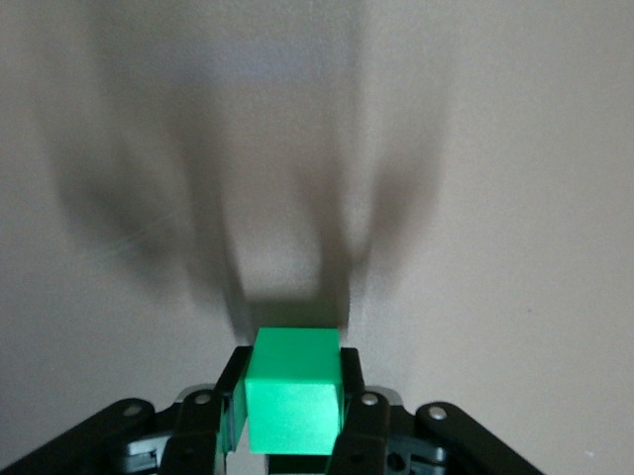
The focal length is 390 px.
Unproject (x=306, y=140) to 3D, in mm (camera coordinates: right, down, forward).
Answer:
(-5, -36, 137)

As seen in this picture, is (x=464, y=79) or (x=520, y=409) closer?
(x=464, y=79)

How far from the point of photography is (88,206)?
0.476 feet

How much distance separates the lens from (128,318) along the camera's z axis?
166 millimetres

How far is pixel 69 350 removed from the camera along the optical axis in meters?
0.172

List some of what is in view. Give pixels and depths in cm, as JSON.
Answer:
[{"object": "green cube", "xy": [294, 391], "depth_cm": 12.9}]

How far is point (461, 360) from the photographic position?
0.181 metres

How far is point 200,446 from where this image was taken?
0.290 feet

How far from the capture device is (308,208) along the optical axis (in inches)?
5.83

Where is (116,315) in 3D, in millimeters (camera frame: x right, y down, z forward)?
(-88, 32, 166)

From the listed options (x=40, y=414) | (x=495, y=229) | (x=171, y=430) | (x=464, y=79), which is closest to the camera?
(x=171, y=430)

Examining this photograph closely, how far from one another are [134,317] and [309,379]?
0.086 metres

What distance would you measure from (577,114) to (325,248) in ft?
0.341

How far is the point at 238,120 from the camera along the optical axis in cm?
13.4

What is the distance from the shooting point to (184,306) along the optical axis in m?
0.165

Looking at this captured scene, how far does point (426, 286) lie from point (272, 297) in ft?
0.216

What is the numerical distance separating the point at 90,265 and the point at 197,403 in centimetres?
8.0

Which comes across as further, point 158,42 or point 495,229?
point 495,229
